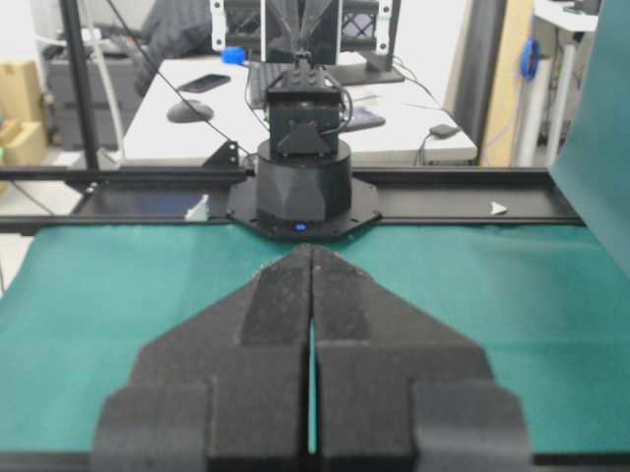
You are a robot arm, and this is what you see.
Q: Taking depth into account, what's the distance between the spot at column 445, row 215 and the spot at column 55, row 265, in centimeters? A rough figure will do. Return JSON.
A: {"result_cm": 48}
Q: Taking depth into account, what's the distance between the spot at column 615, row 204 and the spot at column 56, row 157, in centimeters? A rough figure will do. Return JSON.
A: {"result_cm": 324}
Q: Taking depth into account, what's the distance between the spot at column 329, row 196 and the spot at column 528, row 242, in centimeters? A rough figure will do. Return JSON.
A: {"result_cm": 25}
